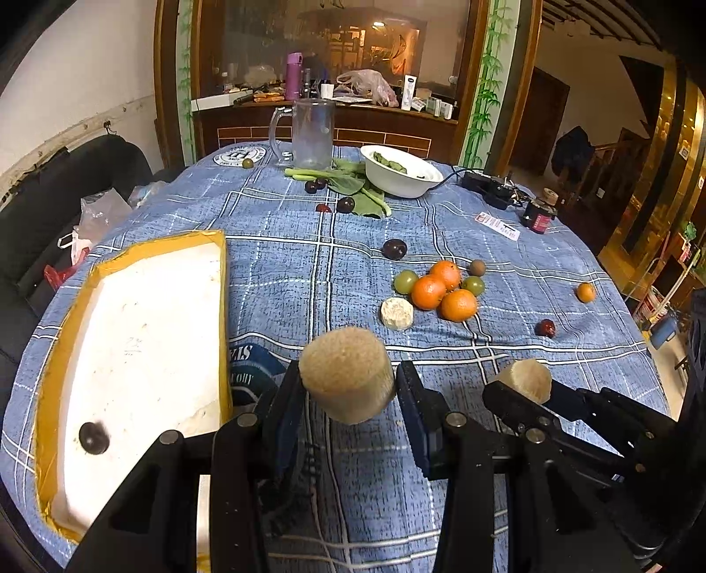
hey which is further back, the surface at (265,517) or the surface at (162,177)
Answer:
surface at (162,177)
Which of these two is further from the camera: the surface at (325,484), the surface at (501,296)?
Answer:
surface at (501,296)
what is distance between the surface at (527,118) and the surface at (358,168)
(Unit: centimetres)
Answer:
430.3
depth from camera for the surface at (527,118)
(Unit: centimetres)
Answer:
278.8
Work out how far the surface at (321,125) is from the camera's viewpoint. (Unit: centimetres)
Answer:
41.2
How far is the surface at (162,177) located from the surface at (501,296)? (Unit: centimetres)
Answer:
139.5
Checking: how far is the surface at (358,168) from my camera right now? (Unit: centimetres)
Answer:
46.6
How far off is the surface at (265,517) from the surface at (321,125)? (Unit: centimetres)
Answer:
53.2
